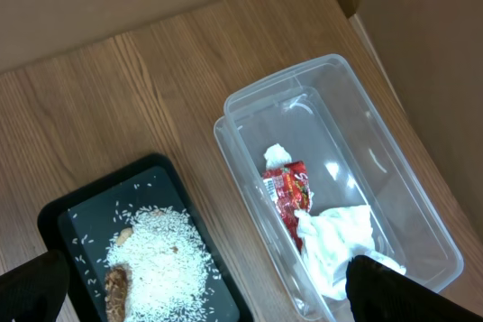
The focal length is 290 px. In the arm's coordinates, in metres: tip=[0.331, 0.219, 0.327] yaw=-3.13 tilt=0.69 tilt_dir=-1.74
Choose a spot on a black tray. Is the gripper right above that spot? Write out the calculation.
Black tray: pixel (78, 216)
Where the gripper would land: (174, 238)
Gap right in the image ≈ -0.133 m
Gap up in the image ≈ 0.029 m
Image right, in the arm's axes = (cos(yaw), sin(yaw)) = (cos(-3.13), sin(-3.13)) = (-1.000, -0.012)
Image up, in the arm's axes = (-sin(yaw), cos(yaw)) = (0.012, -1.000)
Move = gap right × image right + gap up × image up = -0.133 × (-1.000, -0.012) + 0.029 × (0.012, -1.000) = (0.133, -0.027) m
Goal = tip + move = (0.331, 0.219) + (0.133, -0.027) = (0.464, 0.192) m
Distance to move = √(0.133² + (-0.027)²) = 0.136 m
Lined up (within 0.02 m)? 0.136 ≥ 0.02, so no
